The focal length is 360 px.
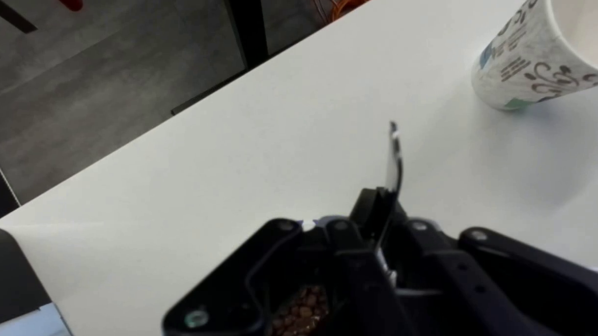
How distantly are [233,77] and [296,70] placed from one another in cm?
87.2

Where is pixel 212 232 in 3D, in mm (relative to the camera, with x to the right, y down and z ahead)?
(-71, 53, 296)

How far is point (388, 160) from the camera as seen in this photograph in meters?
0.306

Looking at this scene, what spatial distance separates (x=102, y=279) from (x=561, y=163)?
39.5 cm

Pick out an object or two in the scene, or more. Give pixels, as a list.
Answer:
- thin metal utensil [396, 159]

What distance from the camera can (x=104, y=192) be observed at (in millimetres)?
297

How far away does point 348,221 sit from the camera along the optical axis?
129 millimetres

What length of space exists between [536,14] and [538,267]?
18.4 cm

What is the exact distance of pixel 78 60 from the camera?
1.230 meters

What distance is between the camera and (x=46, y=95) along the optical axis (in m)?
1.215

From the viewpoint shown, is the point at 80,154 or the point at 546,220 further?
the point at 80,154

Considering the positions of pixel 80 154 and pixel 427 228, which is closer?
pixel 427 228

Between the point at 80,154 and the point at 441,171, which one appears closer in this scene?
the point at 441,171

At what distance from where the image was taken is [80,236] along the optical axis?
11.49 inches

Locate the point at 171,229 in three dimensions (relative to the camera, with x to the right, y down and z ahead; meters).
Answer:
(-0.103, 0.050, 0.295)

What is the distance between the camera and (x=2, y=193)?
118.3cm

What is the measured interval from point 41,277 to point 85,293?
36 mm

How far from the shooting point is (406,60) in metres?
0.319
